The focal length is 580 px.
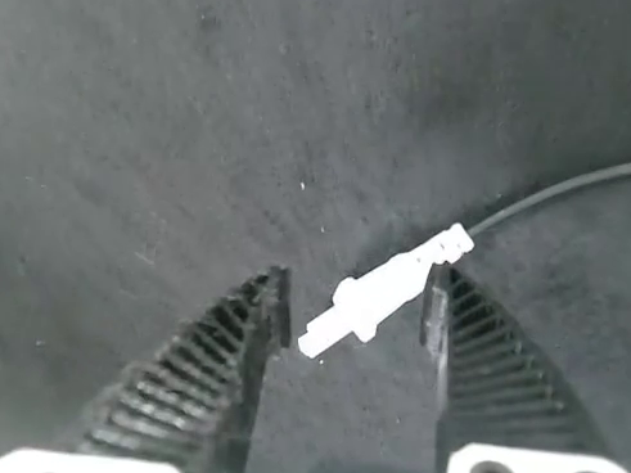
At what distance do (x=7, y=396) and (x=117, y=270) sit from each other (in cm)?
7.2

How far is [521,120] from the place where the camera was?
0.145 metres

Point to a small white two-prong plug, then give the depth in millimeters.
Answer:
(377,296), 165 millimeters

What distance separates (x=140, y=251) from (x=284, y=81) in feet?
0.236

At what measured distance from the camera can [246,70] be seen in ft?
0.530

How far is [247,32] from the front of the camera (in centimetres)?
15.9

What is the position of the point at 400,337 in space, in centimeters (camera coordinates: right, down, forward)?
(2.5, 2.9, 17.0)

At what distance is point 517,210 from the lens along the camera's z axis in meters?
0.152

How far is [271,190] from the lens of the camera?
0.555 feet

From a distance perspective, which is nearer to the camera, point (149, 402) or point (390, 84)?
point (149, 402)

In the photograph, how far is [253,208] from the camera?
17.2cm

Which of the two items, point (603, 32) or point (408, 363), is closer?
point (603, 32)

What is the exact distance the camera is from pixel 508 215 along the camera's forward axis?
0.153 m

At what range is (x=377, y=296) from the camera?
6.49 inches

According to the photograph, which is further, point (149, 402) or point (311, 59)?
point (311, 59)

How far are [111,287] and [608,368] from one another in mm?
150

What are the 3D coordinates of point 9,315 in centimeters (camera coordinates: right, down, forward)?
(-10.6, 2.7, 20.8)

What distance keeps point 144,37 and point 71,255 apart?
75mm
